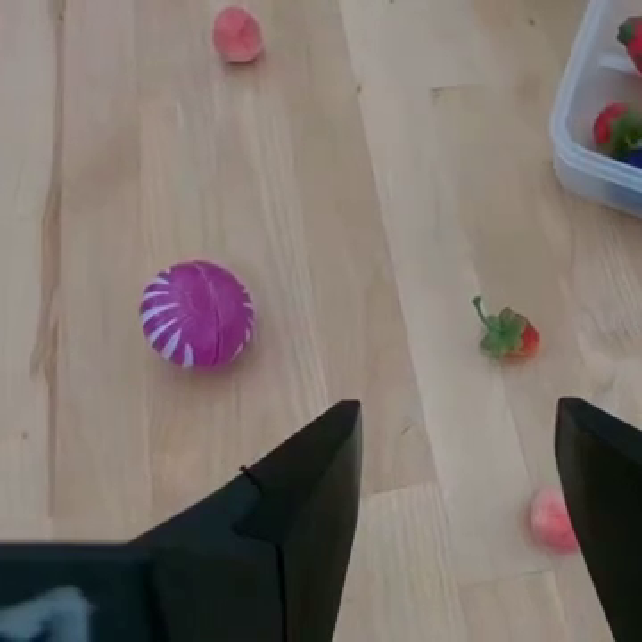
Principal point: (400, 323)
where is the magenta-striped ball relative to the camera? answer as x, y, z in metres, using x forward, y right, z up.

(0.276, -0.100, 0.008)

